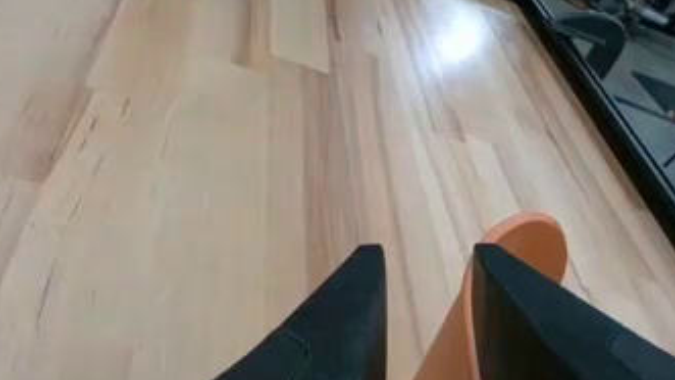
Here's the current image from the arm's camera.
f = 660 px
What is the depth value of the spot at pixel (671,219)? 46.0 cm
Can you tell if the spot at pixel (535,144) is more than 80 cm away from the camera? no
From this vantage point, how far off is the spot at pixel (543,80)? 58.9 cm
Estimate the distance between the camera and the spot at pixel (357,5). 53.6 cm
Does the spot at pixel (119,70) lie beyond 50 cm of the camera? no
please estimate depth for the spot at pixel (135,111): 31.8 cm
